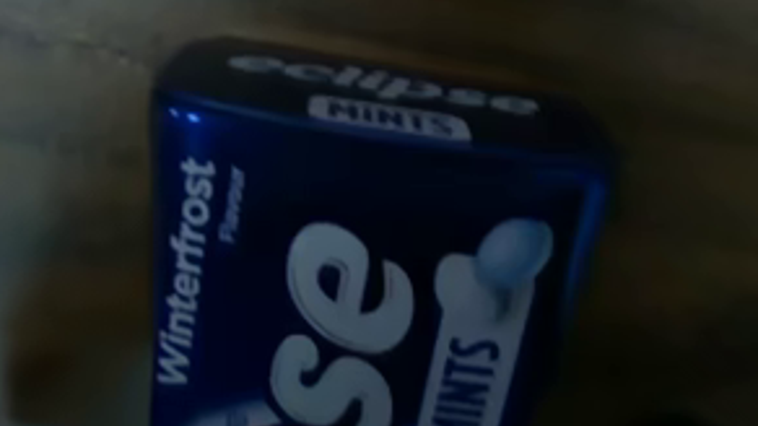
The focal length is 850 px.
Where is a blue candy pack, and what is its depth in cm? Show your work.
Position in the image: (380, 193)
Edges: (156, 320), (558, 339)
Apparent span = √((558 − 156)² + (339 − 320)²) = 402 px
Physical span ≈ 3.2 cm
Depth = focal length × physical span ÷ apparent span = 850 × 3.2 ÷ 402 = 6.8 cm
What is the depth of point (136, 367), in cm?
9.6
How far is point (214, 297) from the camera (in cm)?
6.8
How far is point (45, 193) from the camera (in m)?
0.09
